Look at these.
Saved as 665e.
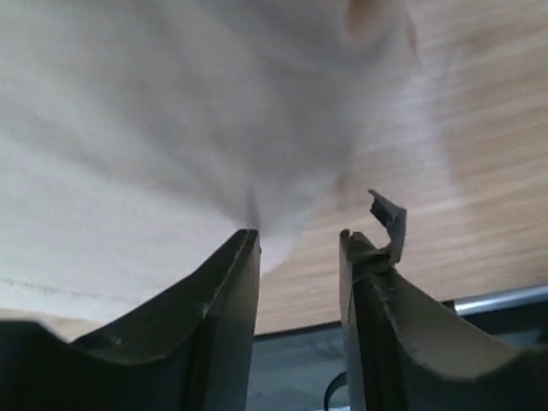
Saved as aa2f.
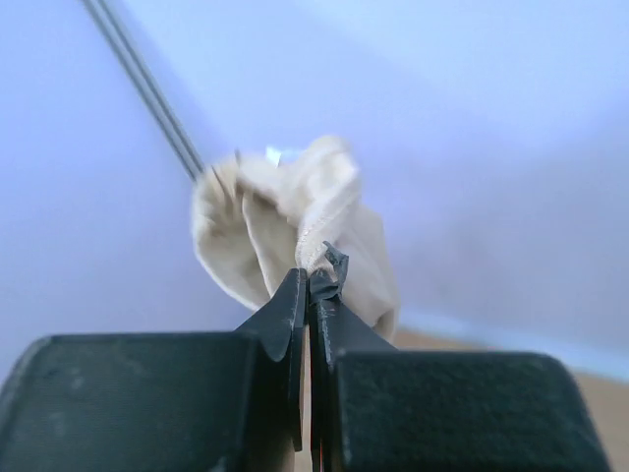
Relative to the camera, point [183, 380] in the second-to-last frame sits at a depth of 6.4 cm.
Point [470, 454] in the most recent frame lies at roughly 2.9 cm from the camera.
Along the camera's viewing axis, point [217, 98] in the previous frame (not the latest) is 12.3 cm out.
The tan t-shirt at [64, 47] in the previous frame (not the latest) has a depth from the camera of 11.0 cm.
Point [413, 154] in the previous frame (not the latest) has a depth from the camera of 13.5 cm.
